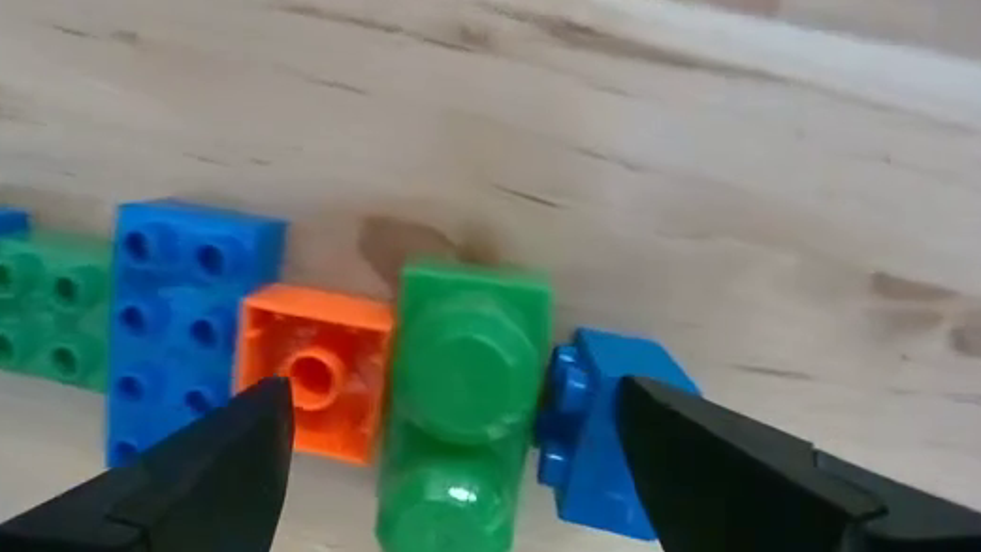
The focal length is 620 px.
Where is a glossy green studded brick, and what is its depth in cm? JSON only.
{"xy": [464, 417], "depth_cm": 11.7}
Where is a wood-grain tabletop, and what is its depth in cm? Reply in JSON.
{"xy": [546, 108], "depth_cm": 13.5}
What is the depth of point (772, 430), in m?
0.082
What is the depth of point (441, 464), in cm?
12.0
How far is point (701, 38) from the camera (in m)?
0.128
